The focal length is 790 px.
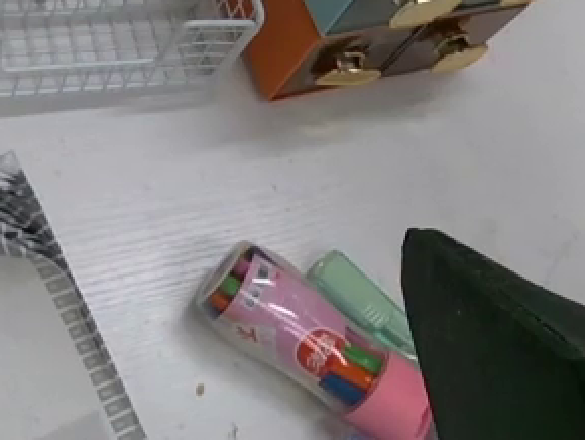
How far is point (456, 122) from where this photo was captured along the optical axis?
542mm

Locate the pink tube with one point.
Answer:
(319, 342)

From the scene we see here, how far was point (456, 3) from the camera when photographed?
409mm

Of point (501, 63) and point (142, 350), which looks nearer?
point (142, 350)

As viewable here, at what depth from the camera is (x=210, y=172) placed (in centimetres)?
45.2

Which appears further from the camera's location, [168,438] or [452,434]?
[168,438]

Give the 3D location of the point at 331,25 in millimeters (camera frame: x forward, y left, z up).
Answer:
(409, -20, 101)

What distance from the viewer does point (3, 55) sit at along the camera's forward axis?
42.4cm

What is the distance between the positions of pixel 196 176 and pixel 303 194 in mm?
66

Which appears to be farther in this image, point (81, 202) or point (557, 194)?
point (557, 194)

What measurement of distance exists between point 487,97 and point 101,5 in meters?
0.27

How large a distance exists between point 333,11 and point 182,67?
0.11 meters

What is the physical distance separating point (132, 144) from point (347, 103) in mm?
148

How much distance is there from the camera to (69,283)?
354 millimetres

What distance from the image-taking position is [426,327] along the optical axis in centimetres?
14.1

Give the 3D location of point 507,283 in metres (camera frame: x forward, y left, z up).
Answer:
(0.115, -0.030, -0.009)

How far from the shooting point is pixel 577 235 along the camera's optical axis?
1.799ft

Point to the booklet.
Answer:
(7, 432)

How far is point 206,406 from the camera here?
405 millimetres
